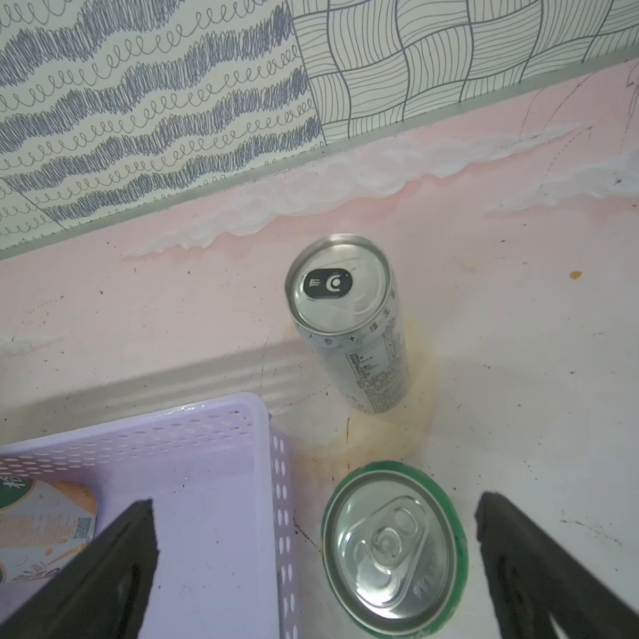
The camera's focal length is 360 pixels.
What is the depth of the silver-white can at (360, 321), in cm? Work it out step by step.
True size ≈ 4.8 cm
Edges: (303, 337), (399, 312)
Size in pixels = √((399 − 303)² + (337 − 312)²) = 99 px
Distance = focal length × true size / size in pixels = 360 × 4.8 / 99 = 17.5 cm
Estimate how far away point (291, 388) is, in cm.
31.7
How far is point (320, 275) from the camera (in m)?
0.182
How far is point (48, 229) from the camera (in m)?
0.547
